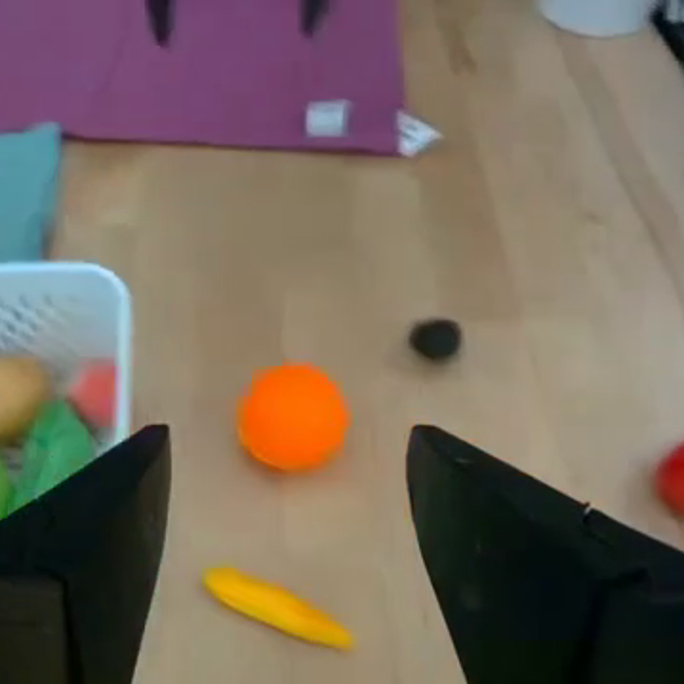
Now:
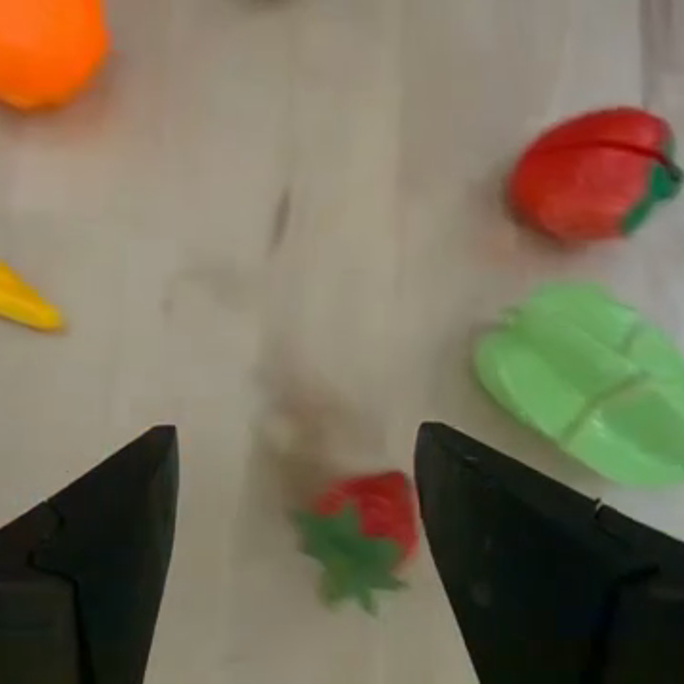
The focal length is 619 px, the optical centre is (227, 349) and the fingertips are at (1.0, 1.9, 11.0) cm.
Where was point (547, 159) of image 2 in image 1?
out of view
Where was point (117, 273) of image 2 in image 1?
[380, 593]
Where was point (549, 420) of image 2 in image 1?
out of view
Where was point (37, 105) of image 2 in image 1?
[300, 467]
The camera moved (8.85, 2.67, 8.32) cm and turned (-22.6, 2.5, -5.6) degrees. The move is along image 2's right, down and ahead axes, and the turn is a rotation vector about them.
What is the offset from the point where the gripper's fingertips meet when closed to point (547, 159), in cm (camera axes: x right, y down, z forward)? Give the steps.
Same point in image 1: out of view, so can't triangulate
Estimated depth ≈ 20.9 cm
Right of the camera ≈ 11.0 cm
Down from the camera ≈ -6.5 cm
From the fingertips = (right, down, depth) − fingertips = (11.0, -6.5, 20.9) − (1.0, 1.9, 11.0) = (10.0, -8.4, 9.9) cm
If I closed now, would that point be between the fingertips? no
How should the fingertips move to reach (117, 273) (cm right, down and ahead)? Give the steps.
Same point in image 1: (380, 593)
Lens distortion: small
Without the rotation = (380, 593) rotated by (22.6, -2.5, 5.6) degrees = (330, 348)
Shift in x = 330 − 117 = 213 px
Pixels from centre = 330 − 227 = 103 px
Depth = (focal length × move right − pixels from centre × move ahead) / shift = (619 × 8.85 − 103 × 8.32) / 213 = (5478.15 − 856.96) / 213 = 4621.19 / 213 = 21.7 cm
Right of the camera = (x − centre x) × depth / focal length = (117 − 227) × 21.7 / 619 = -3.9 cm
Down from the camera = (y − centre y) × depth / focal length = (273 − 349) × 21.7 / 619 = -2.7 cm
From the fingertips = (right, down, depth) − fingertips = (-3.9, -2.7, 21.7) − (1.0, 1.9, 11.0) = (-4.9, -4.6, 10.7) cm
If I closed now, would that point be between the fingertips? no
